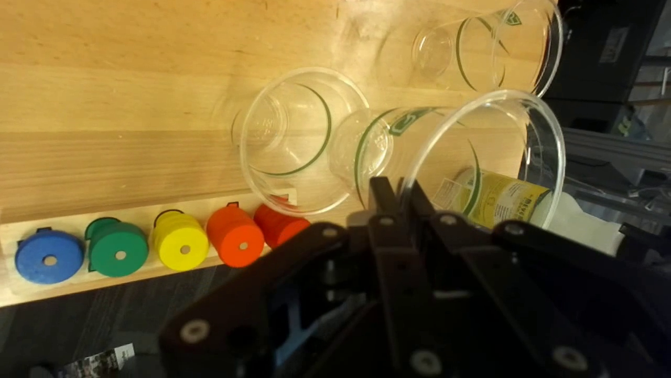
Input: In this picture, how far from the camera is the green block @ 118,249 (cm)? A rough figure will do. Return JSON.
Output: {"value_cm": 27}
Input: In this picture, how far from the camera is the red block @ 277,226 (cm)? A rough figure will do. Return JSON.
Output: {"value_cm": 31}
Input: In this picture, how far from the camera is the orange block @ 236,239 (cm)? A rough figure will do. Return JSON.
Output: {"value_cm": 29}
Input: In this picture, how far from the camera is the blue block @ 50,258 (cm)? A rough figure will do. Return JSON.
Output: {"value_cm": 26}
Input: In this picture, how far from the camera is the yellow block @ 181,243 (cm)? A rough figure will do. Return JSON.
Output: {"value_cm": 28}
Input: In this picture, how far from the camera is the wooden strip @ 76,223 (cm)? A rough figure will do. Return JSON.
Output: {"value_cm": 27}
